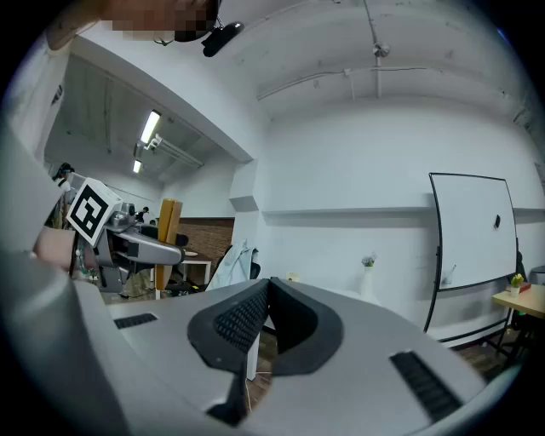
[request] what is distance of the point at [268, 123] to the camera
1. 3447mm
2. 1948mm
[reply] 2
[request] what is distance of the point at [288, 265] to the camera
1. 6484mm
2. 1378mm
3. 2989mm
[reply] 2
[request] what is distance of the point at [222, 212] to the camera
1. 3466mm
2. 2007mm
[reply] 2
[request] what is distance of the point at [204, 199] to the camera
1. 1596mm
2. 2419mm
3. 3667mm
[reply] 2
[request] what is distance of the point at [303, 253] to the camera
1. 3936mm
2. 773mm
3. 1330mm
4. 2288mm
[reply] 3
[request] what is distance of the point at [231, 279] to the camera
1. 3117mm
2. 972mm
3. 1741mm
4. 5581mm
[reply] 2
